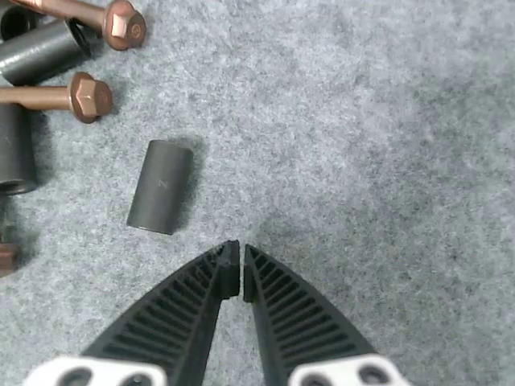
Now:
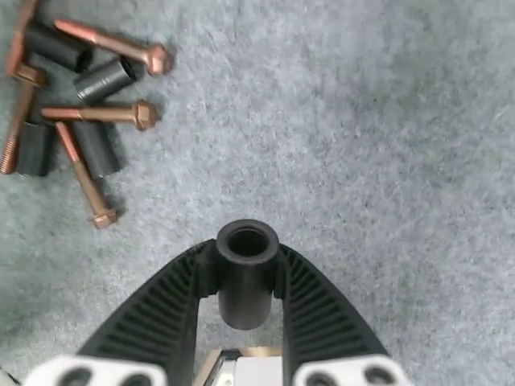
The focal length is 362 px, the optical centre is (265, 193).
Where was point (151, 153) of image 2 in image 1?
[94, 162]
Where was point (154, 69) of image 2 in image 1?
[114, 32]
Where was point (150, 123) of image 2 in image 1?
[95, 108]
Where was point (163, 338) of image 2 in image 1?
on the gripper
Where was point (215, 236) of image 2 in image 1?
hidden
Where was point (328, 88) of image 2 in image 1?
[376, 72]
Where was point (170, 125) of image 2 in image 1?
[130, 121]
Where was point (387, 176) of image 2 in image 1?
[486, 209]
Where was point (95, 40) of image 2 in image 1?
[40, 2]
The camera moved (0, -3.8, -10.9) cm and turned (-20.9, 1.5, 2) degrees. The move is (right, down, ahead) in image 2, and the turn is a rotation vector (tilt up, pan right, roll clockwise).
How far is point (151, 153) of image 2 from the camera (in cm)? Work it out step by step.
Match in image 1: (94, 162)
Lens distortion: small
With the camera's turn undone = (94, 162) rotated by (20.9, -1.5, -2) degrees = (60, 24)
Shift in y = 24 − 153 = -129 px
Pixels from centre = 24 − 193 = -169 px
Depth = (focal length × move down − pixels from centre × move ahead) / shift = (362 × (-3.8) − (-169) × (-10.9)) / (-129) = (-1375.6 − 1842.1) / (-129) = -3217.7 / (-129) = 24.9 cm
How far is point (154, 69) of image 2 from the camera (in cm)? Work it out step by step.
Match in image 1: (114, 32)
Lens distortion: small
With the camera's turn undone = (114, 32) rotated by (20.9, -1.5, -2) degrees = (47, -163)
Shift in y = -163 − 69 = -232 px
Pixels from centre = -163 − 193 = -356 px
Depth = (focal length × move down − pixels from centre × move ahead) / shift = (362 × (-3.8) − (-356) × (-10.9)) / (-232) = (-1375.6 − 3880.4) / (-232) = -5256 / (-232) = 22.7 cm
